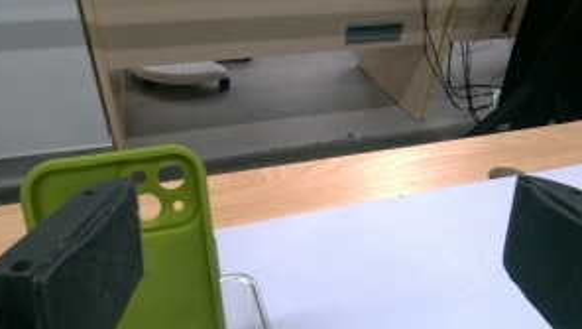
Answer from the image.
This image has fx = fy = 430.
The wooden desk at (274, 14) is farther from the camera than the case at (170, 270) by 4 ft.
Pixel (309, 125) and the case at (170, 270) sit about 5 ft from each other.
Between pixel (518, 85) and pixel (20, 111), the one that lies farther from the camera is pixel (518, 85).
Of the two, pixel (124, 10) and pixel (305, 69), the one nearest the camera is pixel (124, 10).
